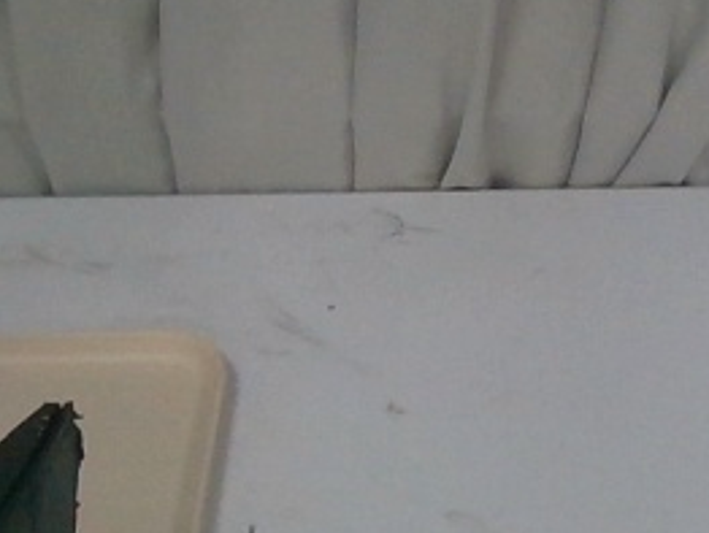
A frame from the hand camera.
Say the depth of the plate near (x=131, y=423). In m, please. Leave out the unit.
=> 0.479
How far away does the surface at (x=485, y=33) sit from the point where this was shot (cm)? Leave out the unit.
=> 53.4
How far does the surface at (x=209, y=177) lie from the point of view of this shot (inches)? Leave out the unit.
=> 24.4
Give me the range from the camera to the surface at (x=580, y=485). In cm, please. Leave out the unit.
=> 44.6
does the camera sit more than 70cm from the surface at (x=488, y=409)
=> No
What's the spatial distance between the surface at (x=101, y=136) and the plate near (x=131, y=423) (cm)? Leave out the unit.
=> 18.8
